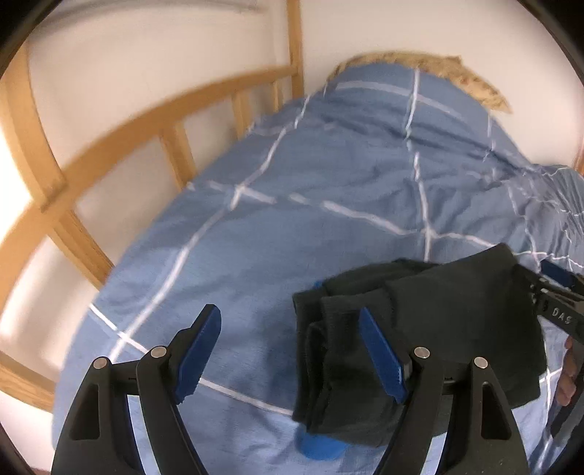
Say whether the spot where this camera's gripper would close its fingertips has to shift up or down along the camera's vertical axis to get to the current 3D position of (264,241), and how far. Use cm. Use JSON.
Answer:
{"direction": "up", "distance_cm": 4.5}

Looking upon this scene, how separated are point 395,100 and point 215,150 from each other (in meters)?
0.533

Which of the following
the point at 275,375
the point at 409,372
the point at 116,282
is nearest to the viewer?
the point at 409,372

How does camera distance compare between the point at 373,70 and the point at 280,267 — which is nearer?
the point at 280,267

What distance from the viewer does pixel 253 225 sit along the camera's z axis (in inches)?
13.29

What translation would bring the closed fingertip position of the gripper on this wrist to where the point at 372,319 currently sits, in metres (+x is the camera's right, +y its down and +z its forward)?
(0.036, -0.004, -0.039)

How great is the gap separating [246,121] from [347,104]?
307 mm

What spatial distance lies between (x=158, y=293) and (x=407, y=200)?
1.432 ft

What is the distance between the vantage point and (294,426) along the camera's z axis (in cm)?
17.0

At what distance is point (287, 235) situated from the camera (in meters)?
0.325

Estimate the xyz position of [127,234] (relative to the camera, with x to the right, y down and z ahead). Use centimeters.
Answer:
(-33.4, -3.0, 37.6)

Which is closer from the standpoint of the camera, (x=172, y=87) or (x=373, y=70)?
(x=172, y=87)

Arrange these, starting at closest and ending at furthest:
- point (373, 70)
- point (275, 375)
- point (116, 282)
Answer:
point (275, 375) < point (116, 282) < point (373, 70)

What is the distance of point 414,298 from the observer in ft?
0.494

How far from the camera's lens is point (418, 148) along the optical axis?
0.496m

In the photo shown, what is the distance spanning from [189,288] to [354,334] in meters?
0.214

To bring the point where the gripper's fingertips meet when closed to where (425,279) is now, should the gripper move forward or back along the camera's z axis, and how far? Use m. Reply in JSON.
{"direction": "forward", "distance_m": 0.027}

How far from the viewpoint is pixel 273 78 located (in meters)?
0.659

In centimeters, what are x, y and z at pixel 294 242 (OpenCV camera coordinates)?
(0.6, -1.0, 31.8)

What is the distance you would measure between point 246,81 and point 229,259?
0.567m

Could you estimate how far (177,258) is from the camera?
294 millimetres

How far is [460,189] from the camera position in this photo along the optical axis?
39.6cm

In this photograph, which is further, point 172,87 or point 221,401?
point 172,87

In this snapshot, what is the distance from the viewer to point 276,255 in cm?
30.4

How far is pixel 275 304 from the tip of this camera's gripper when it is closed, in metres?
0.133

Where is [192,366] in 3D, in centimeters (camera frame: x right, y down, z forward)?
(-3.7, 4.4, 7.1)
